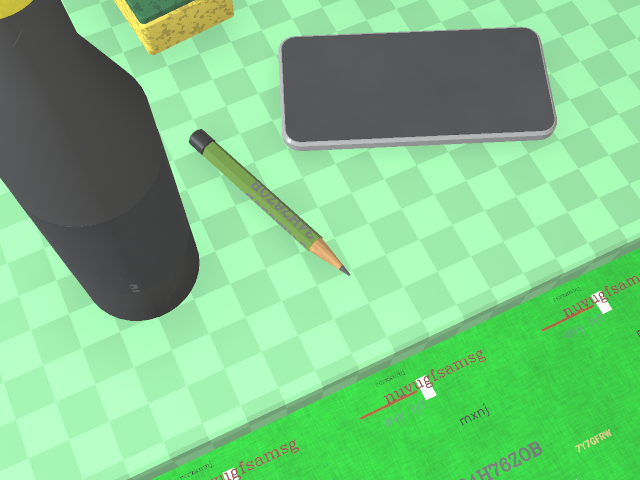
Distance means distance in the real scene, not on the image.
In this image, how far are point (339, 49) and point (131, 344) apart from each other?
0.203 meters

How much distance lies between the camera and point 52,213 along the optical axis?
0.289 metres

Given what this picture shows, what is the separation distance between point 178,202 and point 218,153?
0.286ft

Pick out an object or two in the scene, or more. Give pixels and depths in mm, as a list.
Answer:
- pencil (264, 197): 421 mm

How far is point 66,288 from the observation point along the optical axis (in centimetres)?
41.0

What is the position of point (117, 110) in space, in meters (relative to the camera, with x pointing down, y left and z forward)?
(-0.044, 0.068, 0.270)

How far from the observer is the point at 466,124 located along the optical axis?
0.442 metres

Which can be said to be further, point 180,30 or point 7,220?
point 180,30

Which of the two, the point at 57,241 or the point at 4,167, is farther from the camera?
the point at 57,241

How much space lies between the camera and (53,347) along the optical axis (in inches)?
15.67

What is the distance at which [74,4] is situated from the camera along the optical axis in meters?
0.482

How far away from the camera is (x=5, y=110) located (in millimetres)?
252

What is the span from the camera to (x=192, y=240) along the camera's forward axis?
393 mm

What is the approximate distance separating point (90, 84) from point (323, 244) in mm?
180

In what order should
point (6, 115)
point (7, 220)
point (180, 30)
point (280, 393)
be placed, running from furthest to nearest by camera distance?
point (180, 30), point (7, 220), point (280, 393), point (6, 115)

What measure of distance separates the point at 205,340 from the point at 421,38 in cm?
21.3

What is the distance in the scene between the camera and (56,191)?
27.5cm

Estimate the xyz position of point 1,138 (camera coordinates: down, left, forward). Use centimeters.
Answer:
(-3.3, 10.4, 26.3)
